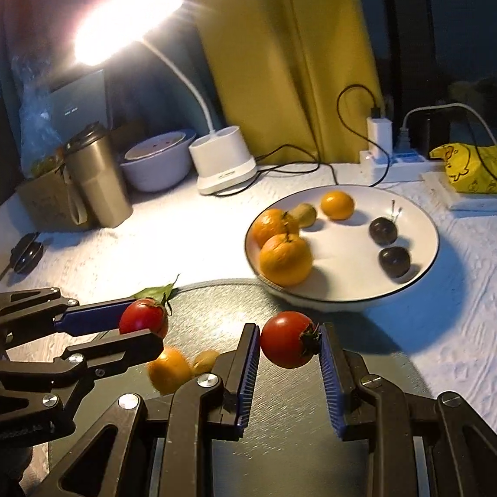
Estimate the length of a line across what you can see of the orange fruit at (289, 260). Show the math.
Real size ≈ 4.2 cm
Endpoints: (259, 260), (312, 260)
Size in the image = 312 - 259 = 53 px
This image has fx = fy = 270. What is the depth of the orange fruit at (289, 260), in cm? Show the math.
Distance = focal length · real size / size in the image = 270 · 4.2 / 53 = 21.4 cm
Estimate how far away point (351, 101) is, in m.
0.34
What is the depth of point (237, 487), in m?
0.12
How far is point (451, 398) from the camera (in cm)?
6.1
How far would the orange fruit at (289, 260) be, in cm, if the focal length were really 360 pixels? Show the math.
Distance = focal length · real size / size in the image = 360 · 4.2 / 53 = 28.5 cm
